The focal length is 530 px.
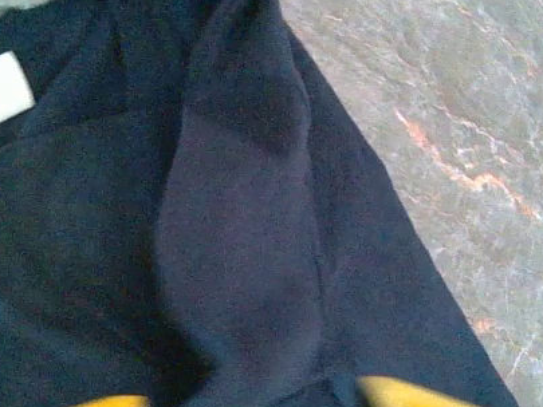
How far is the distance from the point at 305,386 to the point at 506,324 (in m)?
0.209

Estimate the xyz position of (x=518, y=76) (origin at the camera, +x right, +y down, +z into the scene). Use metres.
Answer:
(0.186, -0.096, 0.410)

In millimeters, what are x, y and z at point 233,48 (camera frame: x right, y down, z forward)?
(-19, -76, 260)

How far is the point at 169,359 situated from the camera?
0.265 meters

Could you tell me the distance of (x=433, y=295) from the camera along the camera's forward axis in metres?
0.364

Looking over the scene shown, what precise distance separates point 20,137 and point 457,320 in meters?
0.309

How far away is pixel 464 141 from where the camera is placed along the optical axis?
15.10 inches

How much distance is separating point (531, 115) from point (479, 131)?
0.209 feet

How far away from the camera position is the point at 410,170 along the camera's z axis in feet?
1.174

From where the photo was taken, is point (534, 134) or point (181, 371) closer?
point (181, 371)

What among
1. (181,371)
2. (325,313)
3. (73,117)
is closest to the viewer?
(73,117)

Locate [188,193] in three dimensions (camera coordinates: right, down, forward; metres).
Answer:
(-0.039, -0.005, 0.242)

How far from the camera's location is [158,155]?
0.836 ft

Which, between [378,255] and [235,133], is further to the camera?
[378,255]

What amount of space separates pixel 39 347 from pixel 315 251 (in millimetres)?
149

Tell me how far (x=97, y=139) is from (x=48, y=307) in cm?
8.1

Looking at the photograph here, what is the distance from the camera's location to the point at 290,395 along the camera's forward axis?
29.9cm

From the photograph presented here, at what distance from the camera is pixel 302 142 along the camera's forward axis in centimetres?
27.0

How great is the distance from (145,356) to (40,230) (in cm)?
8.2

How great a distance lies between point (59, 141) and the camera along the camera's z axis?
9.13 inches

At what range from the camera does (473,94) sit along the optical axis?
38.4cm

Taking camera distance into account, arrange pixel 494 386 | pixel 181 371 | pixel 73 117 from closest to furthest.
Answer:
pixel 73 117, pixel 181 371, pixel 494 386

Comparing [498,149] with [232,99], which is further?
[498,149]
